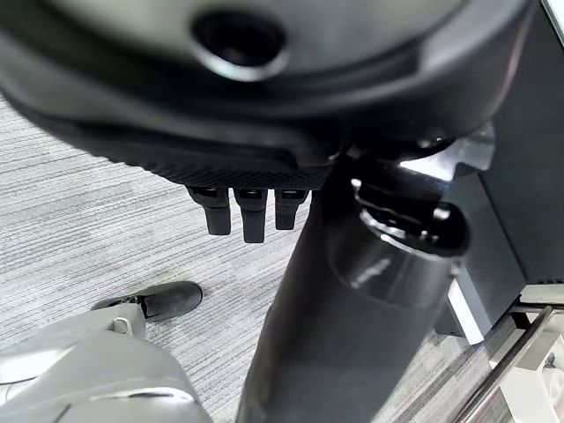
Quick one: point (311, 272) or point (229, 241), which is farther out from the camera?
point (229, 241)
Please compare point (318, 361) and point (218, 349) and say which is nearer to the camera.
point (318, 361)
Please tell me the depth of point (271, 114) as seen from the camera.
0.059 metres
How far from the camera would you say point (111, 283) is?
0.525 metres
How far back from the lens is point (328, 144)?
0.067 metres
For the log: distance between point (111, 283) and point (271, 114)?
0.604 metres
